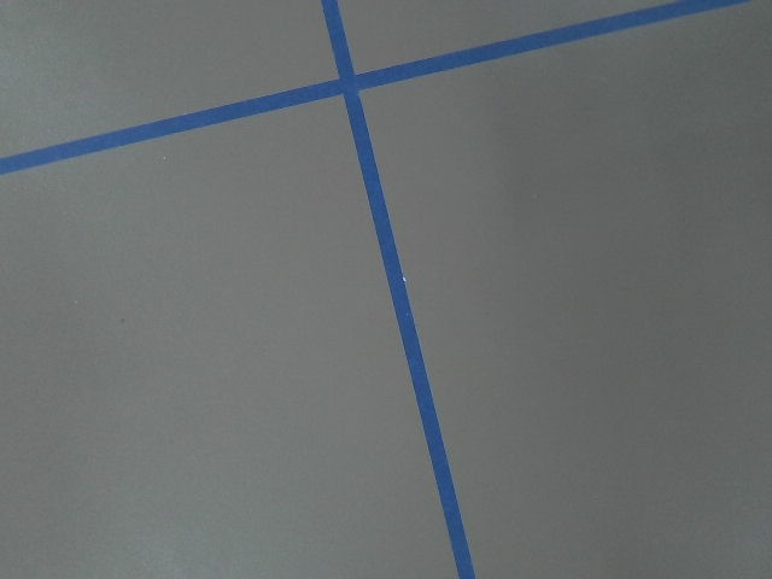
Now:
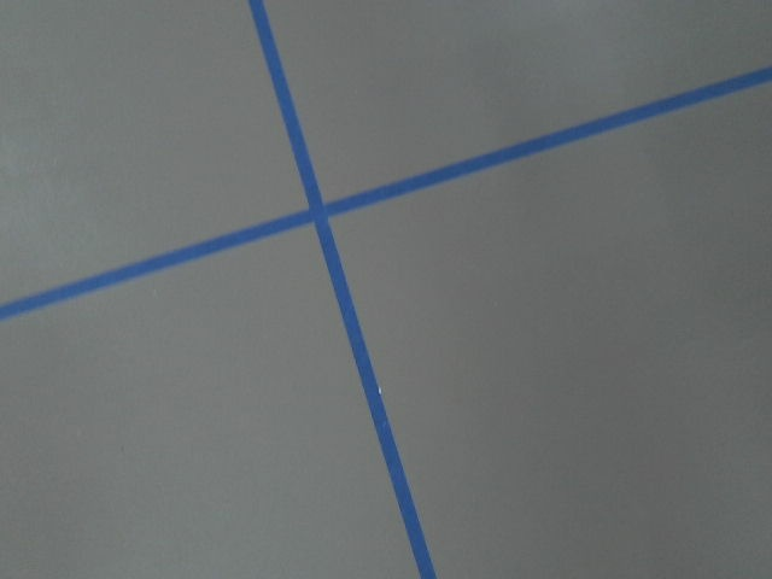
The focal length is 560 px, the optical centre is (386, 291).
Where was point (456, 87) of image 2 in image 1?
out of view
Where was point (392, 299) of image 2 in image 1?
[423, 183]
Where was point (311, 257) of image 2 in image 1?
[339, 132]
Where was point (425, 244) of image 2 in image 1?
[462, 125]
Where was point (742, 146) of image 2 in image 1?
out of view
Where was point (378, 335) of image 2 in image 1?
[405, 221]
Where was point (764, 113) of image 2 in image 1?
out of view
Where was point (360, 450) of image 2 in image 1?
[379, 340]
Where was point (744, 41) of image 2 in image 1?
out of view
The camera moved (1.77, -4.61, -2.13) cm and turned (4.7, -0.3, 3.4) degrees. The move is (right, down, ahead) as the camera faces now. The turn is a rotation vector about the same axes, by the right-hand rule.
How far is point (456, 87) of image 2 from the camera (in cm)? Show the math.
Match in image 1: out of view, so can't triangulate
Depth ≈ 38.7 cm
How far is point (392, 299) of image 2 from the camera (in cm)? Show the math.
Match in image 1: (423, 183)
Lens distortion: small
Corrected for the turn = (423, 183) rotated by (-4.7, 0.3, -3.4) degrees = (420, 228)
Parallax in y = 228 - 299 = -71 px
Pixels from centre = 228 - 291 = -63 px
Depth = (focal length × move down - pixels from centre × move ahead) / parallax = (560 × (-4.61) - (-63) × (-2.13)) / (-71) = (-2581.6 - 134.19) / (-71) = -2715.79 / (-71) = 38.3 cm
